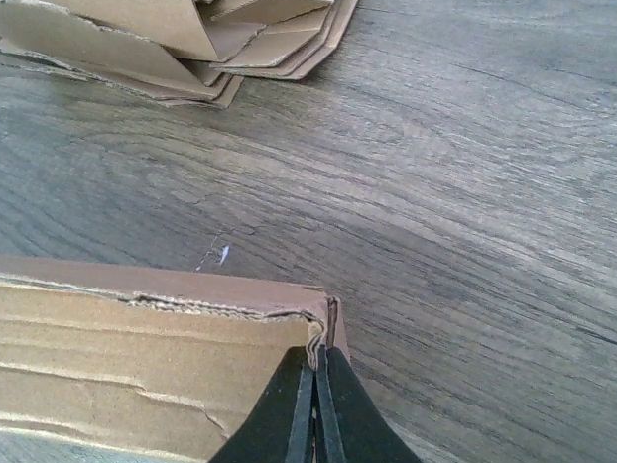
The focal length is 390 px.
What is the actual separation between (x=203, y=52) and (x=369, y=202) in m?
0.143

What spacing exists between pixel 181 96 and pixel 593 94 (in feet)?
0.844

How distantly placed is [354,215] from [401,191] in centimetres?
3.1

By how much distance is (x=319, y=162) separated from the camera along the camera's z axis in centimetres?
24.7

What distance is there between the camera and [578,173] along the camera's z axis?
217mm

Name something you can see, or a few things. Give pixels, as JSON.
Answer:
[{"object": "box wall", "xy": [189, 335]}]

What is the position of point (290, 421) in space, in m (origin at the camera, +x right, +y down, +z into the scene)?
(-0.003, 0.030, 0.060)

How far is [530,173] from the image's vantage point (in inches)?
8.74

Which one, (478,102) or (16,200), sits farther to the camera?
(16,200)

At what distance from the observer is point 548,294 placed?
0.639 feet

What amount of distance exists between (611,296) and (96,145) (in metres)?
0.334

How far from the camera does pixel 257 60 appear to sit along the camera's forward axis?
24.5cm

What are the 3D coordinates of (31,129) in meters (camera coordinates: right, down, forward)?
(-0.218, -0.080, 0.300)

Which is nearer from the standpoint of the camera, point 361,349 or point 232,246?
point 361,349

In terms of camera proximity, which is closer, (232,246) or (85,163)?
(232,246)

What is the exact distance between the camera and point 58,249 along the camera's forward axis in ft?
0.825

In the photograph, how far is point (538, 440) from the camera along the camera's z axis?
0.172 metres

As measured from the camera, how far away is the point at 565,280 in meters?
0.196
